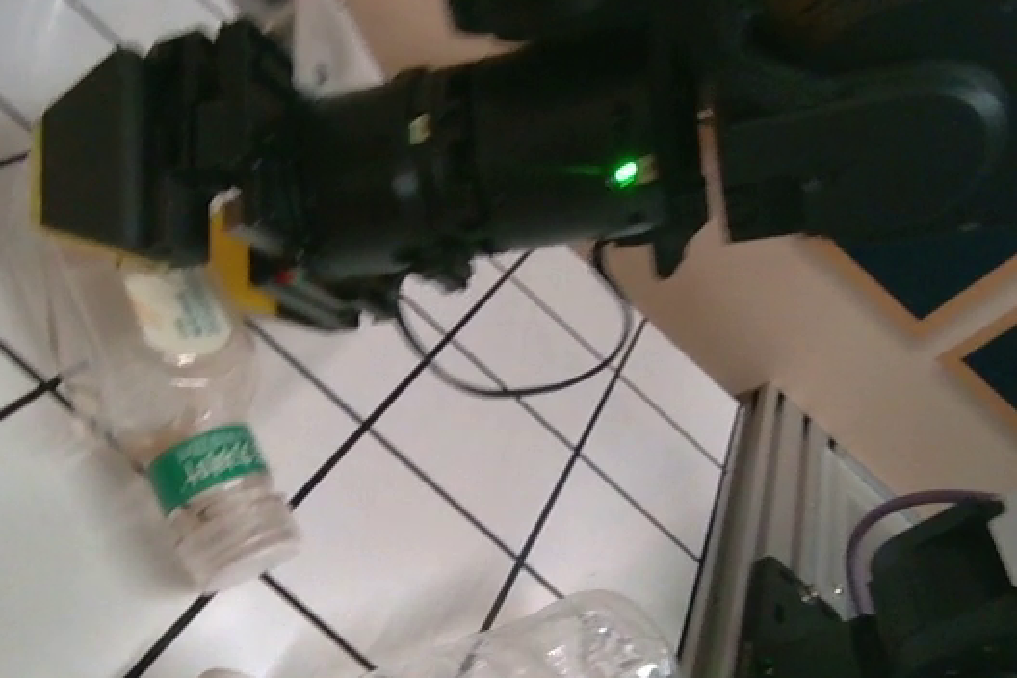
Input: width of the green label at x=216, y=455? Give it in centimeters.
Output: 1.8 centimeters
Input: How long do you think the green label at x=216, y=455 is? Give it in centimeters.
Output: 3.7 centimeters
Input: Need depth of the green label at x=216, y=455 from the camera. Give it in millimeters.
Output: 257 millimeters
